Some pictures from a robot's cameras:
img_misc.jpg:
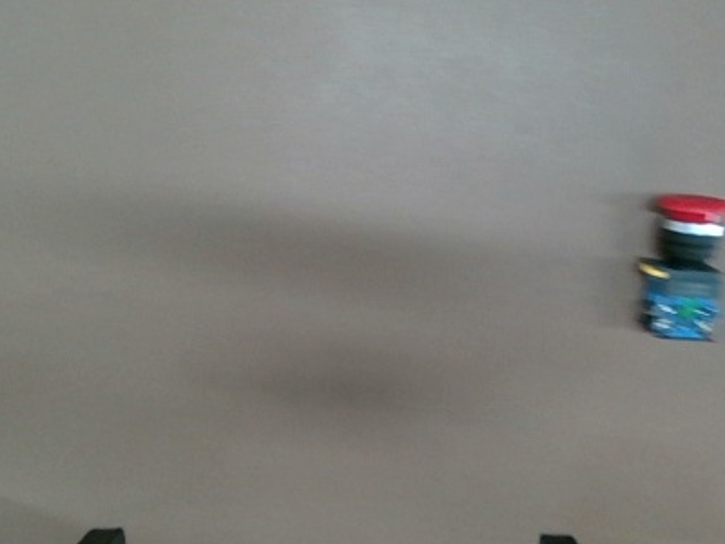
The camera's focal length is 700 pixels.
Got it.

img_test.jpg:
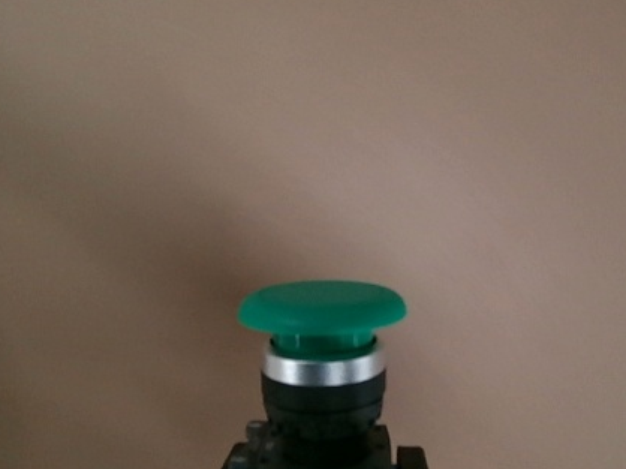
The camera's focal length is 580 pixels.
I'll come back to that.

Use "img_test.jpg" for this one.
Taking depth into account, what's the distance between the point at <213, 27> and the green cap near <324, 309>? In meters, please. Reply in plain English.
Just about 0.234 m.
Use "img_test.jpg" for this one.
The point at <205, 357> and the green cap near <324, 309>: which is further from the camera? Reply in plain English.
The point at <205, 357>.
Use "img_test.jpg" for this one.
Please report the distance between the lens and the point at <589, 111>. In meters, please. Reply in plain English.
0.316 m from the camera.
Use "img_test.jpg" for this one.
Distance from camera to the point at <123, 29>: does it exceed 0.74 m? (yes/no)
No
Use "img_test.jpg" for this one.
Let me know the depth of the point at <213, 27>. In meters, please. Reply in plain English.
It's about 0.325 m away.
